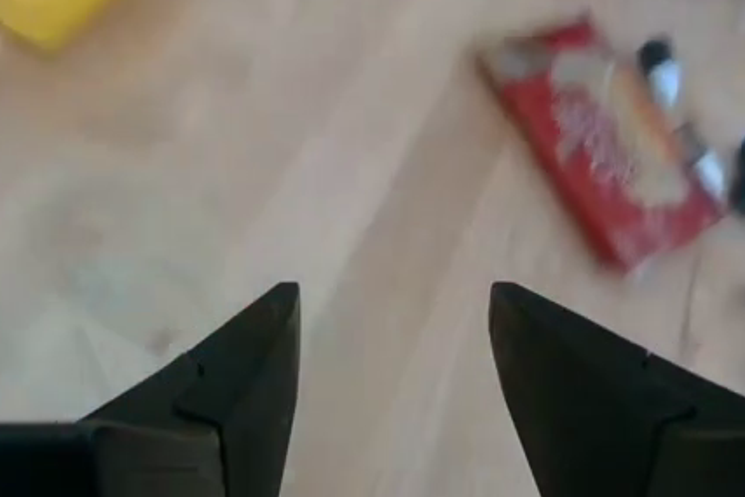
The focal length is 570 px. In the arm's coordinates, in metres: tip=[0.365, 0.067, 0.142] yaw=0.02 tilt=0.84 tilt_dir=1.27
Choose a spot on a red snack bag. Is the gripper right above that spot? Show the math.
Red snack bag: at (599, 145)
Where the gripper would land: (250, 388)
Offset right in the picture ≈ 0.191 m
Offset up in the picture ≈ 0.141 m
Picture right, in the arm's axes = (cos(yaw), sin(yaw)) = (cos(0.02), sin(0.02)) = (1.000, 0.020)
Picture up, in the arm's axes = (-sin(yaw), cos(yaw)) = (-0.020, 1.000)
Move = offset right * picture right + offset up * picture up = 0.191 * (1.000, 0.020) + 0.141 * (-0.020, 1.000) = (0.188, 0.145) m
New position = tip + move = (0.365, 0.067) + (0.188, 0.145) = (0.553, 0.212) m
Distance to move = sqrt(0.188^2 + 0.145^2) = 0.237 m
Lined up (within 0.02 m)? 0.237 >= 0.02, so no
